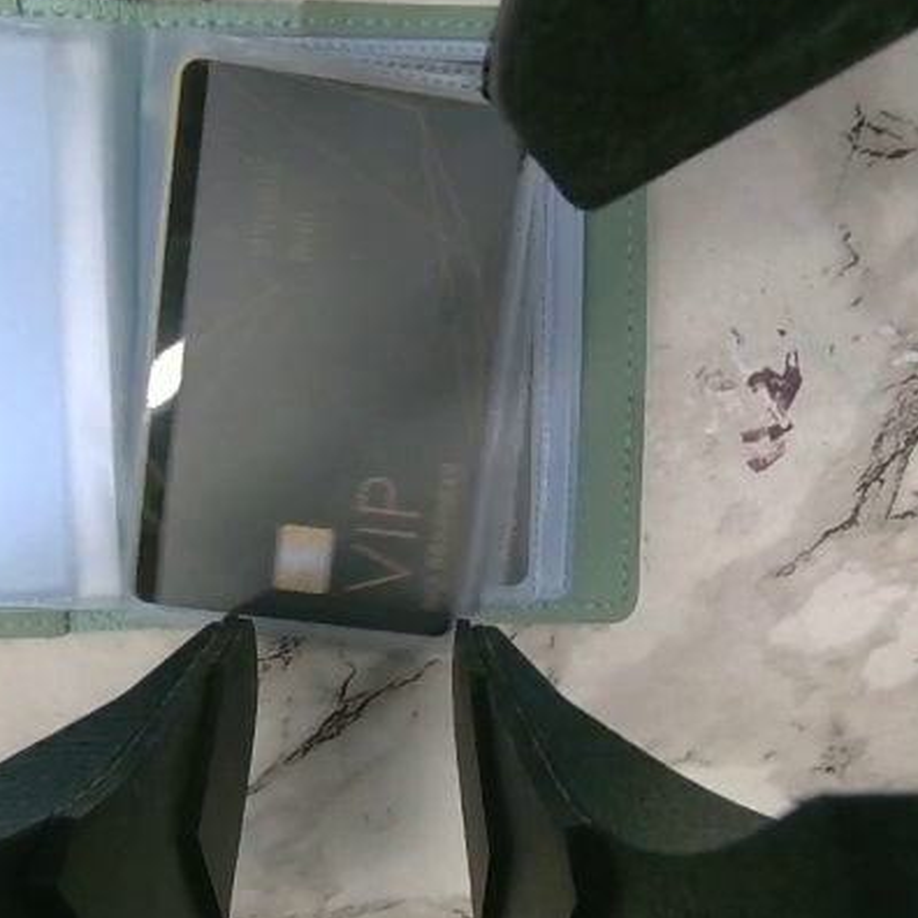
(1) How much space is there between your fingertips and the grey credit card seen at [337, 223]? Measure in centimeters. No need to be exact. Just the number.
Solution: 7
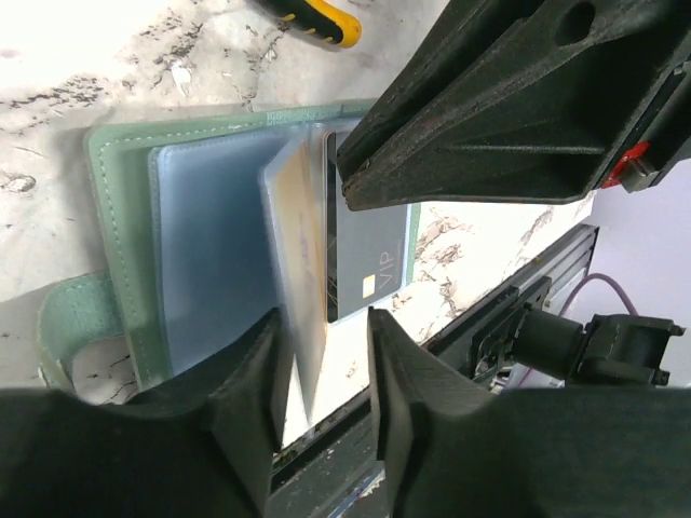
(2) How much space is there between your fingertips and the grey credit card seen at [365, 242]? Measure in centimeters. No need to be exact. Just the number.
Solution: 6
